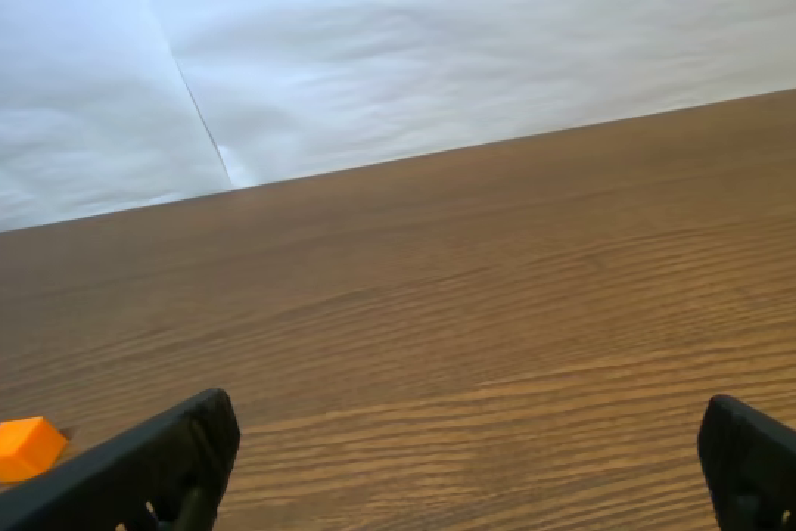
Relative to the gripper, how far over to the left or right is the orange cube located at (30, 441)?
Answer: 0.268 m left
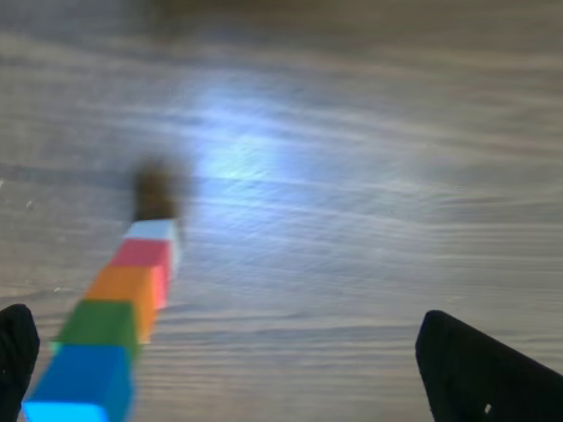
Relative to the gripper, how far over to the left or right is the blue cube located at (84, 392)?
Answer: 0.046 m left
